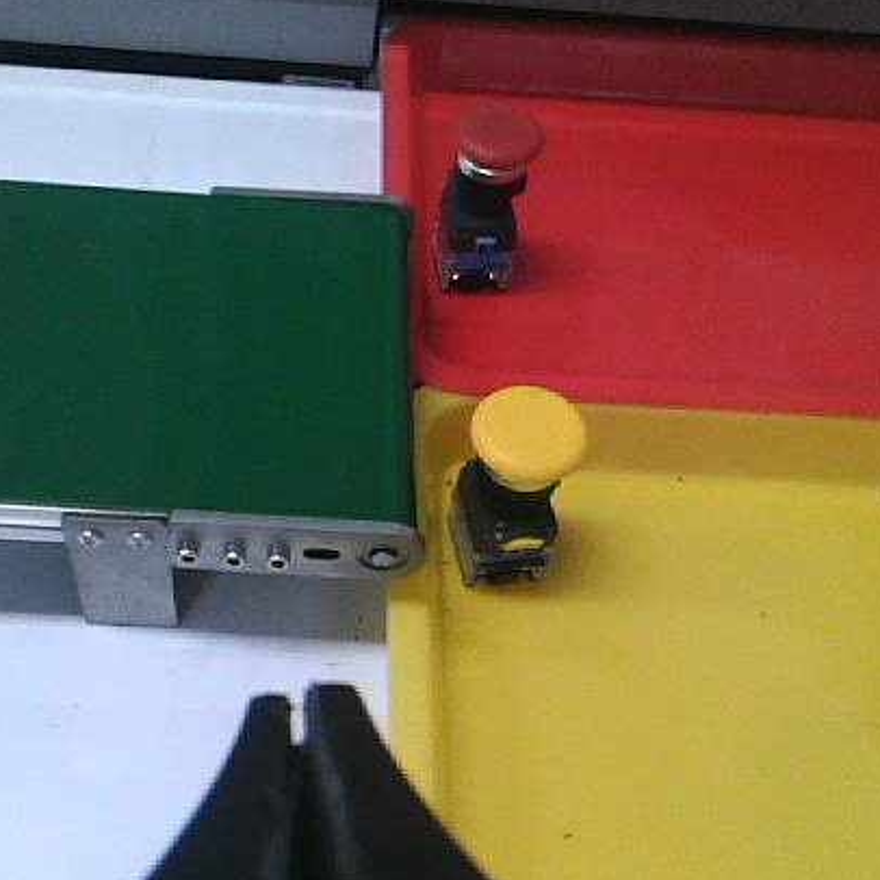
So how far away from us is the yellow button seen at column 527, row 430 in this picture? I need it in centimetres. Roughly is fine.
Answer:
I'd say 34cm.
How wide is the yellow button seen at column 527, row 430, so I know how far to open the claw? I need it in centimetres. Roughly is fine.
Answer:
roughly 4cm
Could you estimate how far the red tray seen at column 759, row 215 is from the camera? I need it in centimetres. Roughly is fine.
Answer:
Its depth is about 52cm.
